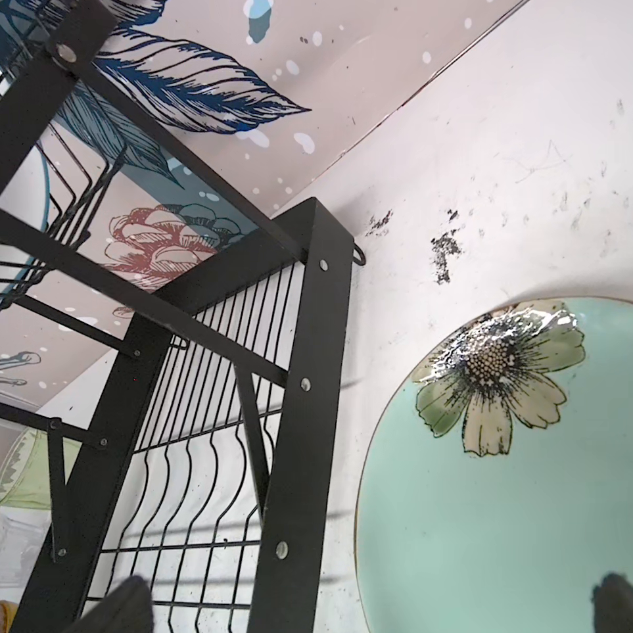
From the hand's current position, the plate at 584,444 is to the right.
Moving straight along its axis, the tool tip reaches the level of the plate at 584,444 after 112 millimeters.
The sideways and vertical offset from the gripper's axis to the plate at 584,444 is 106 millimeters to the right and 53 millimeters down.
